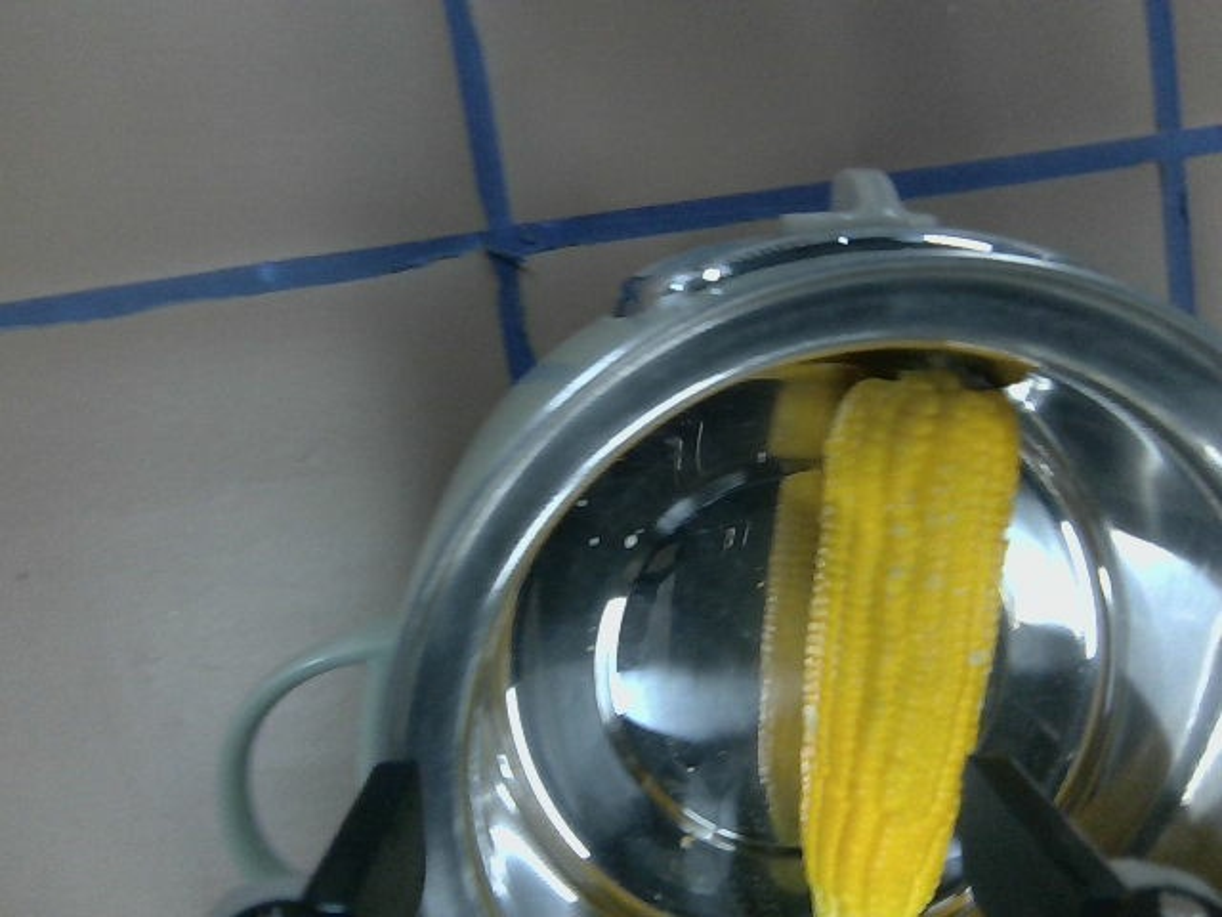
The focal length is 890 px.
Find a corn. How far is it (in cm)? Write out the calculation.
Position in the image: (923, 449)
Opposite edges: (806, 637), (992, 654)
Apparent span = √((992 − 806)² + (654 − 637)²) = 187 px
Real span ≈ 4.5 cm
Distance = focal length × real span ÷ apparent span = 890 × 4.5 ÷ 187 = 21.4 cm
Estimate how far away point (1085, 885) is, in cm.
11.0
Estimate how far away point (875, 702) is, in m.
0.222
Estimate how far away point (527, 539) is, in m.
0.183
